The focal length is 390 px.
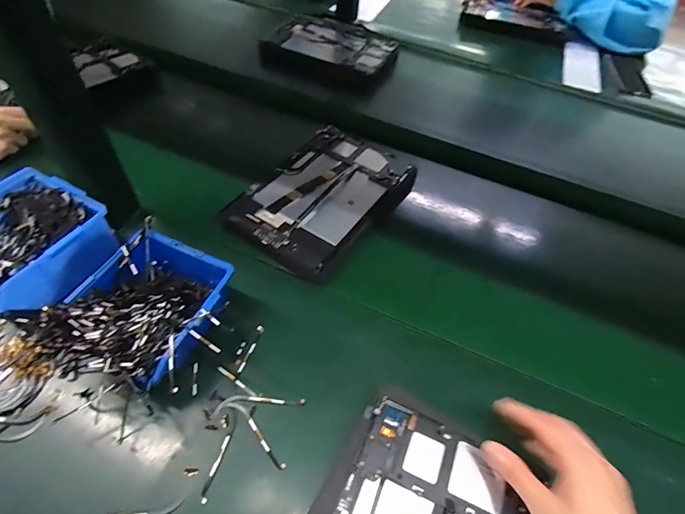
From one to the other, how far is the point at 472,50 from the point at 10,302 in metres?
1.02

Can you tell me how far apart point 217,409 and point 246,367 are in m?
0.04

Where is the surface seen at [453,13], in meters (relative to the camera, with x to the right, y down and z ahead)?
(0.273, -0.601, 0.952)

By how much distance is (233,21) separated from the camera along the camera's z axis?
4.090ft

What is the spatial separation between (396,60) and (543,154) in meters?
0.51

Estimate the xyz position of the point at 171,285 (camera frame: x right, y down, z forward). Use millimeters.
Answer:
(-175, 29, 395)

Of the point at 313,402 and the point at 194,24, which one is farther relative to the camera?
the point at 194,24

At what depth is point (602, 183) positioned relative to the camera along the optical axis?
1054 millimetres

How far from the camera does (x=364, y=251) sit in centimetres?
46.8

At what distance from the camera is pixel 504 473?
293mm

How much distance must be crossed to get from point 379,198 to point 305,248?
0.421 feet

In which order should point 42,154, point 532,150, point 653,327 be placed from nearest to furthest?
point 653,327
point 42,154
point 532,150

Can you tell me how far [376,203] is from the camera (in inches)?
19.65

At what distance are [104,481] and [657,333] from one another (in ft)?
1.78

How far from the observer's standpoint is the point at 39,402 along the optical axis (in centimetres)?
34.2

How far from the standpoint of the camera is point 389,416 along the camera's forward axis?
33.4 cm

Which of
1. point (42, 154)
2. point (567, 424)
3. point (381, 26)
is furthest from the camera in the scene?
point (381, 26)

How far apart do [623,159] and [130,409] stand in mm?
1203

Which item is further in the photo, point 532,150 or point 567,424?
point 532,150

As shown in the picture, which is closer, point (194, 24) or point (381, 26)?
point (381, 26)

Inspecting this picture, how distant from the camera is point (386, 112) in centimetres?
85.2

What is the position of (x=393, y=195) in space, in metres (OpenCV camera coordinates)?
(0.067, -0.081, 0.510)

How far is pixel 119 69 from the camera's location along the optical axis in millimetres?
672
